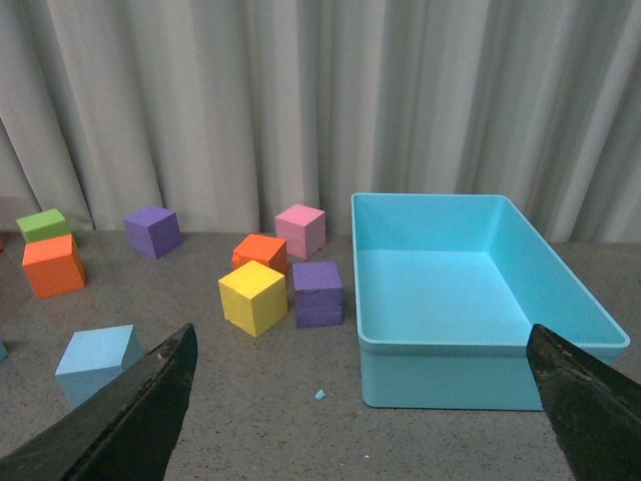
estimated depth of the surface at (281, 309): 517 millimeters
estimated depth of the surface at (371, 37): 589 millimeters
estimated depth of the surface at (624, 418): 71 millimeters
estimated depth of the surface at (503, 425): 384 millimeters
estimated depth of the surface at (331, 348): 475 millimeters
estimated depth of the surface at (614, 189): 691 millimeters
